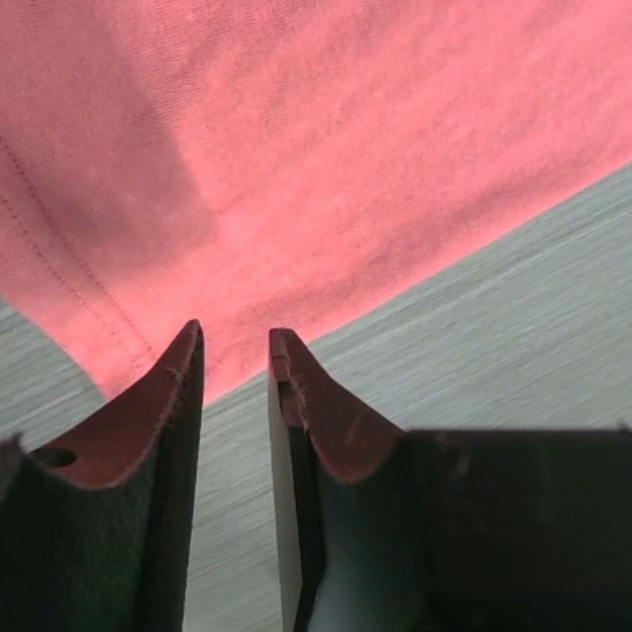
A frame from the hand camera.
The cloth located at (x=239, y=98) is at a depth of 5.8 inches.
